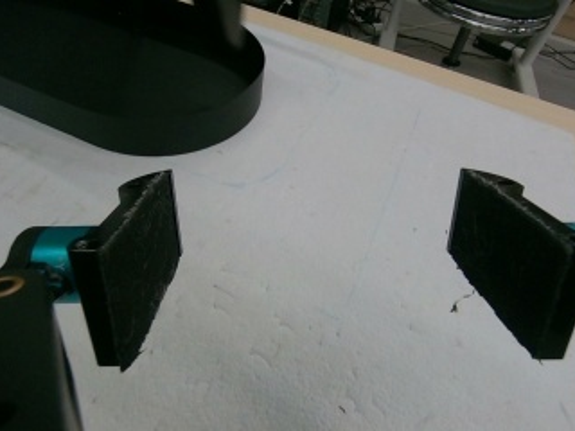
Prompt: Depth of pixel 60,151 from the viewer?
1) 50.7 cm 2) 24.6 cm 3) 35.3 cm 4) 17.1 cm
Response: 2

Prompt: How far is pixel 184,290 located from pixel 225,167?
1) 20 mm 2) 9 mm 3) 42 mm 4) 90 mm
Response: 4

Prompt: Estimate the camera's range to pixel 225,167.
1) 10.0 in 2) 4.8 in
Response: 1

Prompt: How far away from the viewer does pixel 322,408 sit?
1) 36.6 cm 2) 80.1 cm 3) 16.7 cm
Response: 3

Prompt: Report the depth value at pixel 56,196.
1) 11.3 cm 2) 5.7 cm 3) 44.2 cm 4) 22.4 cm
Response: 4

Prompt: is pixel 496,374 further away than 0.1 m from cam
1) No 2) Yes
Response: 2

